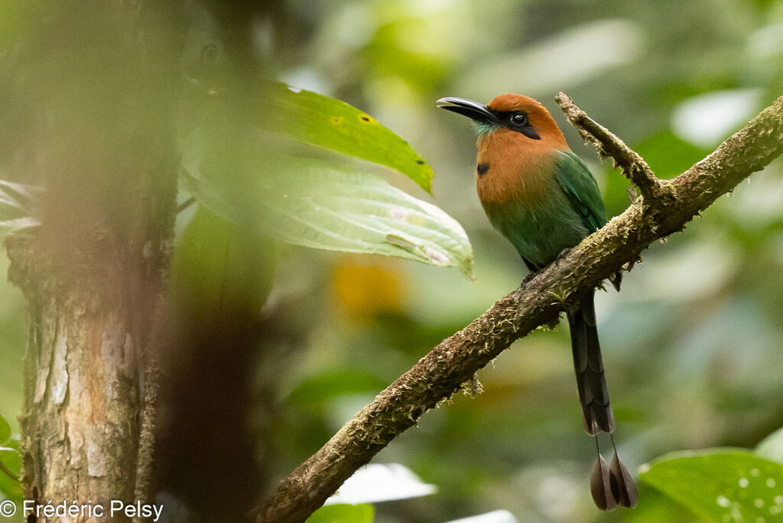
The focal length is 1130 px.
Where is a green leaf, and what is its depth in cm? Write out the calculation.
Pixel: (336, 210)
Endpoints: (183, 178), (469, 243)
Size in the image = √((469 - 183)² + (243 - 178)²) = 293 px
Physical size ≈ 16.6 cm
Distance = focal length × physical size / size in the image = 1130 × 16.6 / 293 = 64.0 cm
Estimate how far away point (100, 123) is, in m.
0.493
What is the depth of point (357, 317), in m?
1.083
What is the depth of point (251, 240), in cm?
49.0
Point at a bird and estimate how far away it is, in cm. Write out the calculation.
Pixel: (543, 234)
Endpoints: (505, 96), (630, 508)
Size in the image = √((630 - 505)² + (508 - 96)²) = 431 px
Physical size ≈ 33.9 cm
Distance = focal length × physical size / size in the image = 1130 × 33.9 / 431 = 88.9 cm
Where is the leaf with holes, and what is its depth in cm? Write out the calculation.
Pixel: (339, 129)
Endpoints: (264, 96), (431, 170)
Size in the image = √((431 - 264)² + (170 - 96)²) = 183 px
Physical size ≈ 10.7 cm
Distance = focal length × physical size / size in the image = 1130 × 10.7 / 183 = 66.1 cm
